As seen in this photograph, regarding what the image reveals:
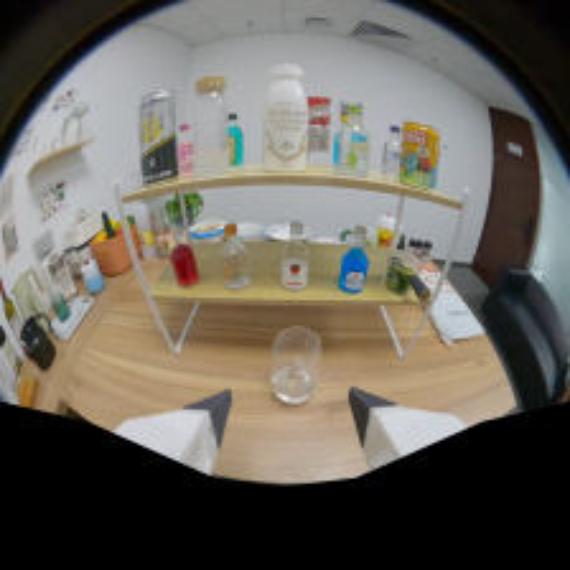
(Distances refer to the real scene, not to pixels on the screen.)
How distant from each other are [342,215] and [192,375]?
79.74 inches

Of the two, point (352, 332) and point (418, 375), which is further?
point (352, 332)

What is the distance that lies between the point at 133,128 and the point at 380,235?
155.7cm

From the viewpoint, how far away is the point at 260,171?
0.245m

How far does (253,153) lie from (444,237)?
229.3 centimetres

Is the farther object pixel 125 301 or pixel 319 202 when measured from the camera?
pixel 319 202

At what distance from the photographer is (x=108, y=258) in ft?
1.990

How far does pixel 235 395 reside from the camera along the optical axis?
0.349 m

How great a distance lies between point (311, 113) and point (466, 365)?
204.6 centimetres

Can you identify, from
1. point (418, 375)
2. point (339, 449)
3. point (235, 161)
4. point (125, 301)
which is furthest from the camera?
point (125, 301)

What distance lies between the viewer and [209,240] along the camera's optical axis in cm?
66.0

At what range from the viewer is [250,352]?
0.429m

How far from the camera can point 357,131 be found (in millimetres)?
202

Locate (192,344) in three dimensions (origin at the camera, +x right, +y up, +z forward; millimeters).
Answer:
(-200, -125, 437)

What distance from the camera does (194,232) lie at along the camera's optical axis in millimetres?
675

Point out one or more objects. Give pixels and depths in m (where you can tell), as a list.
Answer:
- clear drinking glass (293, 365)
- red label (293, 263): 0.302 m
- two-tier shelf (306, 291): 0.331 m
- wooden table (141, 362): 0.383 m
- orange pot (113, 250): 0.600 m
- dark chair (535, 334)

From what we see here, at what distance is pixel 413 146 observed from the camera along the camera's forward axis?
20.1 cm

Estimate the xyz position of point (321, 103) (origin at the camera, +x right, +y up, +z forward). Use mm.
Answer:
(321, 1608, 1414)
